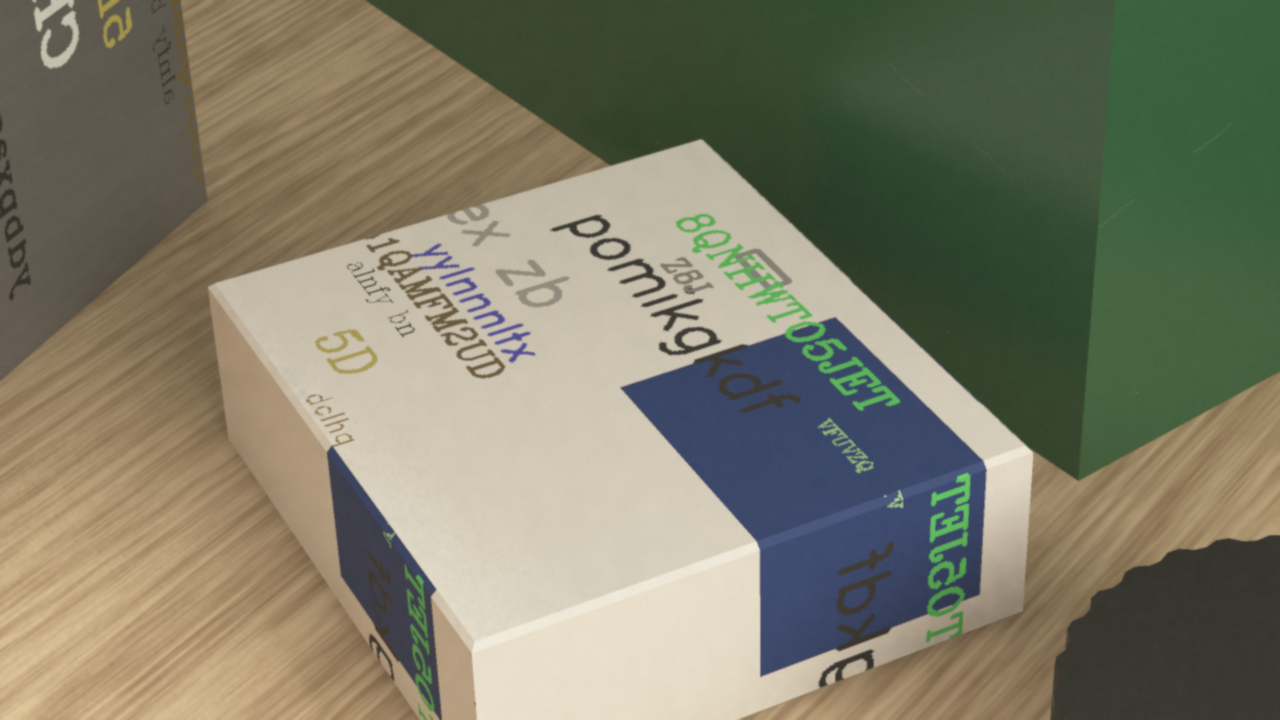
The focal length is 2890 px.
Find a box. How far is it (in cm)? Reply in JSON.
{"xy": [619, 453], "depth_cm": 35.6}
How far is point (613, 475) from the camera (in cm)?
35.2
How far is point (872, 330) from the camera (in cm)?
37.6
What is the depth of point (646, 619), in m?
0.338
